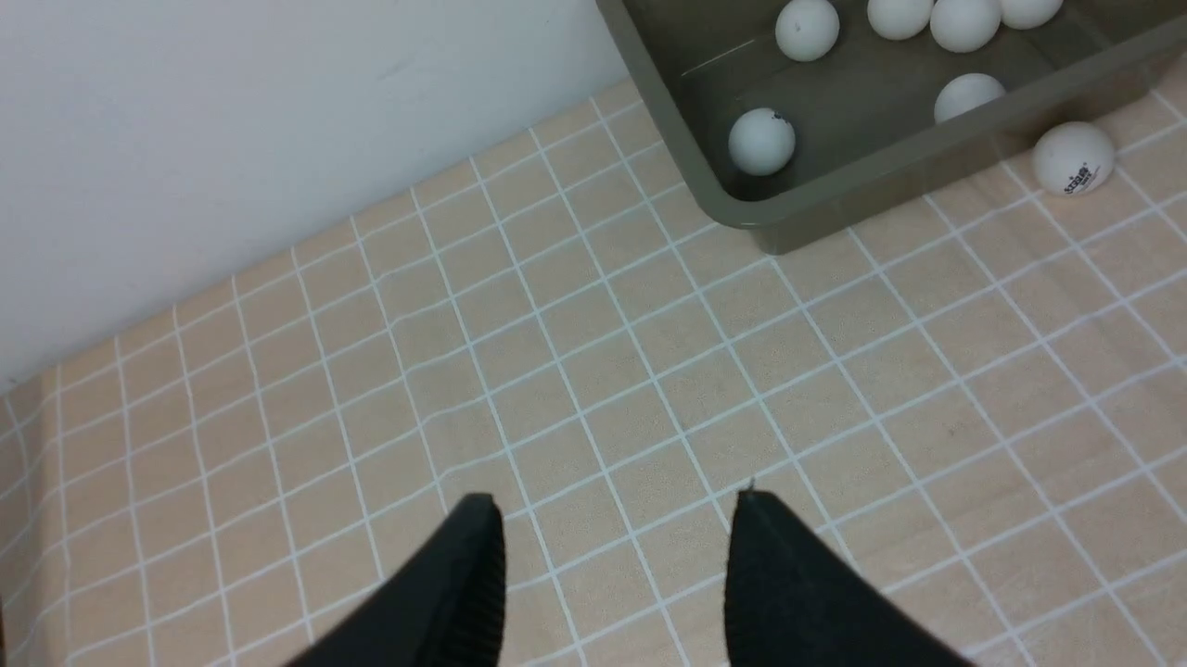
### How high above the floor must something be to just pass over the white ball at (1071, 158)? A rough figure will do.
approx. 4 cm

